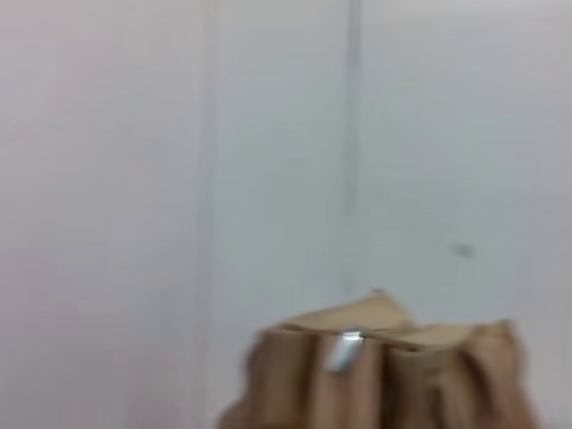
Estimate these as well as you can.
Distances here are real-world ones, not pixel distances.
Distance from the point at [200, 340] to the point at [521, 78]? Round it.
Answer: 0.42m
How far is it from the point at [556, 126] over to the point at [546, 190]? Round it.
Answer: 0.07m
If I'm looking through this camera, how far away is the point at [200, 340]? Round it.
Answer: 0.51m
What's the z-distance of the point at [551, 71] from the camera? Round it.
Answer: 0.58m
